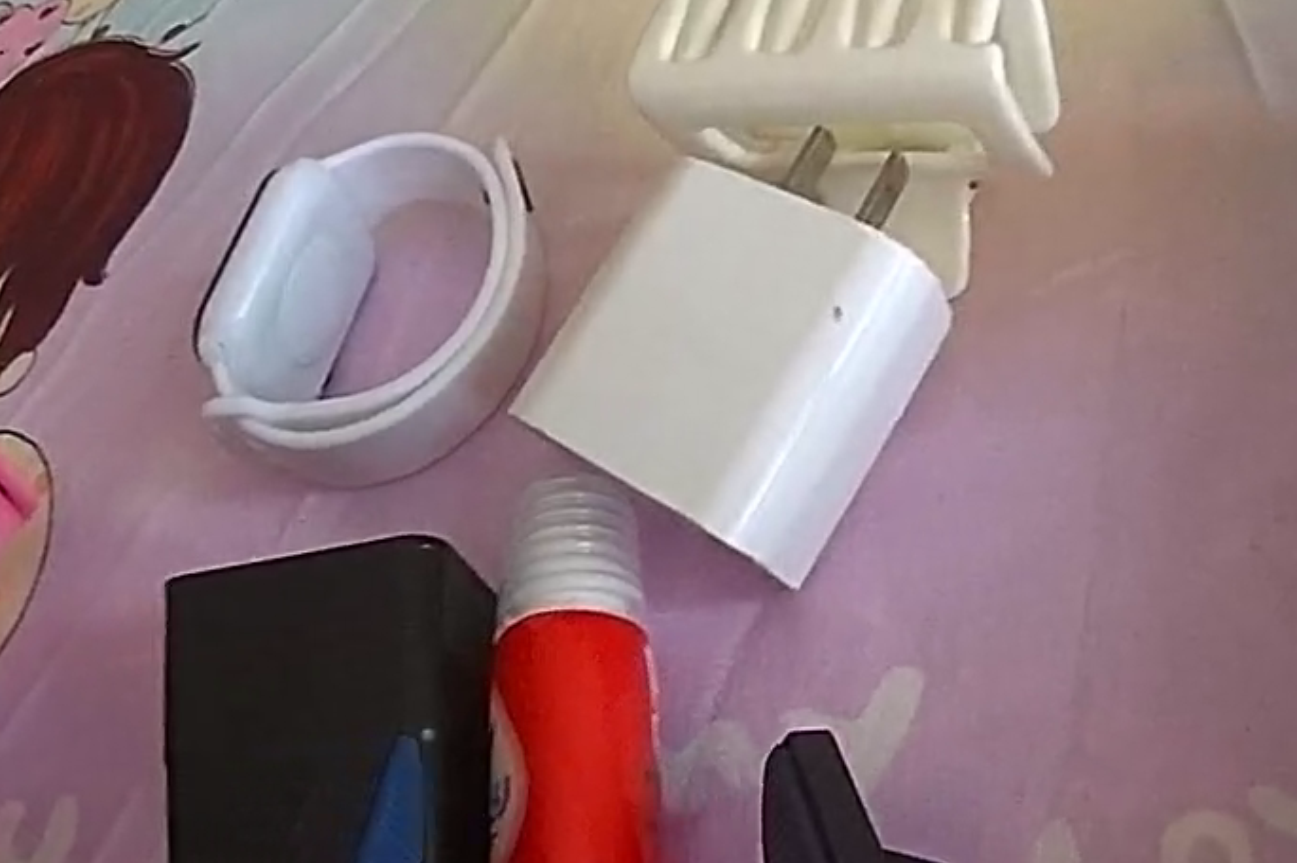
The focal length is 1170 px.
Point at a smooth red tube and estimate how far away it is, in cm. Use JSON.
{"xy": [574, 822], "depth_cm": 11.9}
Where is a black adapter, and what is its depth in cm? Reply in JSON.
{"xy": [292, 708], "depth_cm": 13.4}
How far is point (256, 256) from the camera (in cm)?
17.1
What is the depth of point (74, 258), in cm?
24.2
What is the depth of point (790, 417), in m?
0.131
